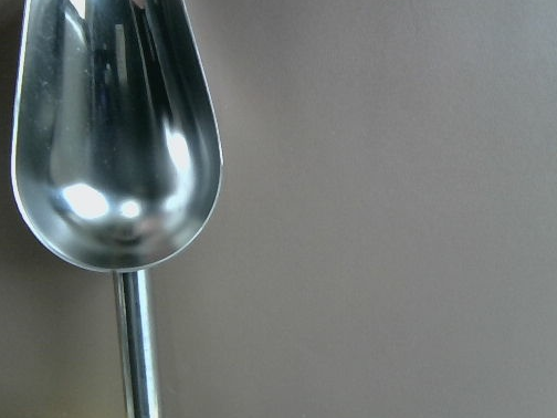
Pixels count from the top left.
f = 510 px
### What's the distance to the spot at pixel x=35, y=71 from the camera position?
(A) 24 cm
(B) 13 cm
A

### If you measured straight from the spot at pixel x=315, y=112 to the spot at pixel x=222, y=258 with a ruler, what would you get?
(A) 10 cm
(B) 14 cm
A

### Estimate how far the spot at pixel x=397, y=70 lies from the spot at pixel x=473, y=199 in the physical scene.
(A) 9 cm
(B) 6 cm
A

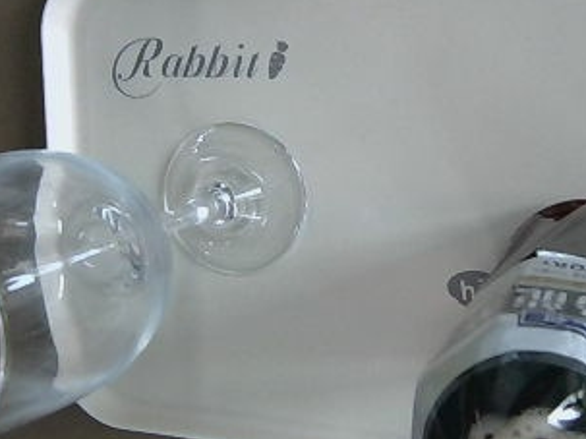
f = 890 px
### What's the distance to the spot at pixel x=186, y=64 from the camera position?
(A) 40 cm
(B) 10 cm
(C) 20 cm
A

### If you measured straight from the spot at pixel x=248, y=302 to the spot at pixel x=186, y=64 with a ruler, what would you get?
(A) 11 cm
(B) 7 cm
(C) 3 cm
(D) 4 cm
A

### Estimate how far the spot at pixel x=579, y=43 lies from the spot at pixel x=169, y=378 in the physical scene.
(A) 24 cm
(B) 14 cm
A

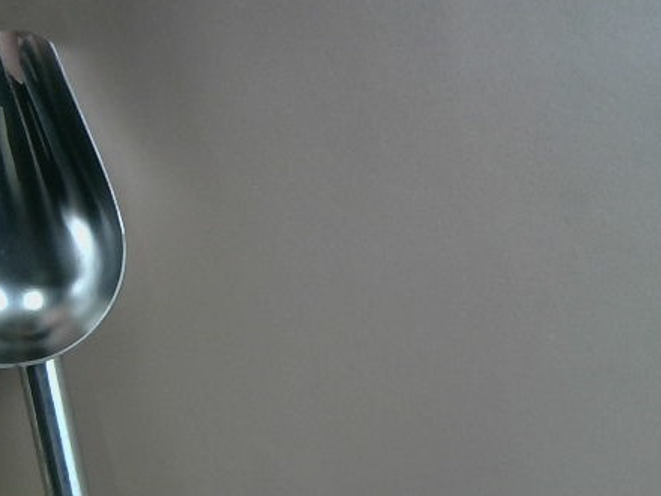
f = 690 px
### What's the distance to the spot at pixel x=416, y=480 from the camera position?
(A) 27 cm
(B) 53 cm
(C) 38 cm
C

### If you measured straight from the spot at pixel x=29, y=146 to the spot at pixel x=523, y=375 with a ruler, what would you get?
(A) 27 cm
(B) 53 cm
A

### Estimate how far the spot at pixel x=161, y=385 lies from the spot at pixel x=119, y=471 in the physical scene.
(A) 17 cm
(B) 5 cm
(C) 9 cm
B

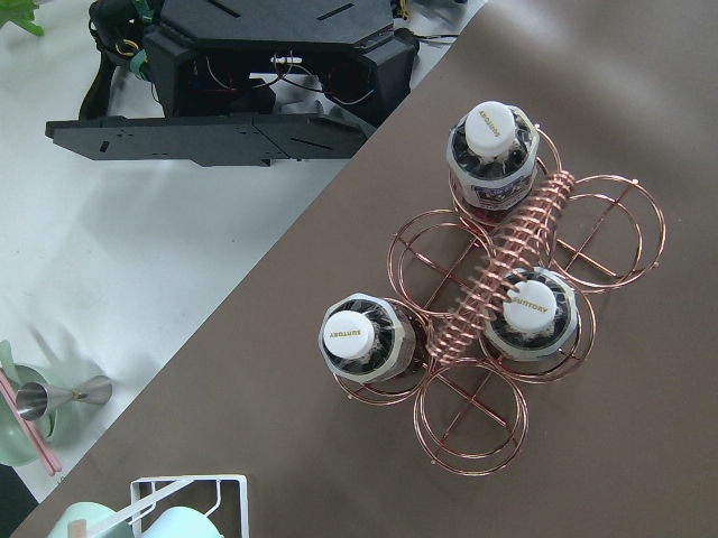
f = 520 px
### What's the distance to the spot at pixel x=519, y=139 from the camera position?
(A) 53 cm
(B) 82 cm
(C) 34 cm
C

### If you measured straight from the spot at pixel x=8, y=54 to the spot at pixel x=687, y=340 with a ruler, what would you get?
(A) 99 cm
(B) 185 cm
A

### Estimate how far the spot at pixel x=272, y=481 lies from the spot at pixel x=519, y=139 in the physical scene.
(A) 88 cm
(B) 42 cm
B

